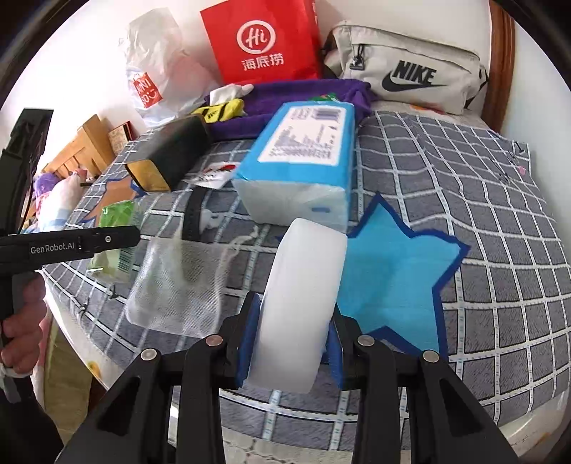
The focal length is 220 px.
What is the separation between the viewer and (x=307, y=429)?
100 millimetres

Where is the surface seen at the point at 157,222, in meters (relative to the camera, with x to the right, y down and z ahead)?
(-0.160, -0.024, 0.231)

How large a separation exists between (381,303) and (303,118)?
0.608ft

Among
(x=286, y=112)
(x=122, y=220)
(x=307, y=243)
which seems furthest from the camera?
(x=286, y=112)

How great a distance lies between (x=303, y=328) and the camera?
9.6 cm

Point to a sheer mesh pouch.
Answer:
(178, 285)

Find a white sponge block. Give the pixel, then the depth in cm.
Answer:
(303, 296), 9.9 cm

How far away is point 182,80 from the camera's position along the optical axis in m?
0.354

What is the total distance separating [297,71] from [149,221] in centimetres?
40.7

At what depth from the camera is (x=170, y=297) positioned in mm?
173

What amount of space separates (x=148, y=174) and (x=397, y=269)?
30.9 centimetres

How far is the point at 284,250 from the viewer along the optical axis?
108 millimetres

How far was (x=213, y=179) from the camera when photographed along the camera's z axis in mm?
237

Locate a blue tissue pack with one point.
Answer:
(303, 160)

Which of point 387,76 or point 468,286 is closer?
point 468,286

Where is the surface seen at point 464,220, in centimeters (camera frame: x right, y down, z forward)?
(16.9, -2.2, 16.3)

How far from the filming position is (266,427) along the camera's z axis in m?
0.104

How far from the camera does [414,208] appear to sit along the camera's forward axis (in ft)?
0.599

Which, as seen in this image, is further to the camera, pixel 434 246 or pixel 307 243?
pixel 434 246

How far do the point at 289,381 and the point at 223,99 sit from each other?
457 mm
